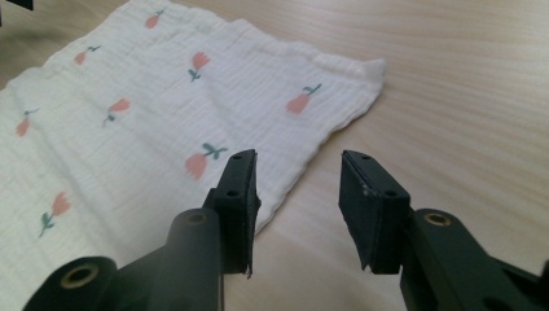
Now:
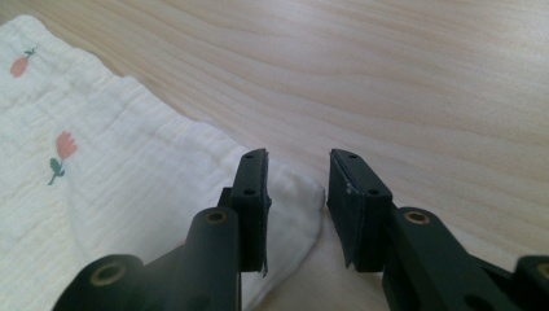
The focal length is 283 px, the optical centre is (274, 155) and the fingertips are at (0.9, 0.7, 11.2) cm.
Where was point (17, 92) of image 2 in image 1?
[155, 35]
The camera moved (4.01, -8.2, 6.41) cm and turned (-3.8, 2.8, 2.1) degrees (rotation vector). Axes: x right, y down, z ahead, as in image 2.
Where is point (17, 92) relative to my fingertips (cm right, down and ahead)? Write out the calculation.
Match in image 1: (155, 35)
Lens distortion: small
Without the rotation = (155, 35) rotated by (3.8, -2.8, -2.1) degrees = (129, 14)
Disparity in x = 129 - 17 = 112 px
Pixels from centre = 129 - 274 = -145 px
Depth = (focal length · move right - pixels from centre · move ahead) / disparity = (283 · 4.01 - (-145) · 6.41) / 112 = (1134.83 - (-929.45)) / 112 = 2064.28 / 112 = 18.4 cm
Right of the camera ≈ -16.9 cm
Down from the camera ≈ -4.1 cm
From the fingertips = (right, down, depth) - fingertips = (-16.9, -4.1, 18.4) - (0.9, 0.7, 11.2) = (-17.8, -4.8, 7.2) cm
Between the fingers? no
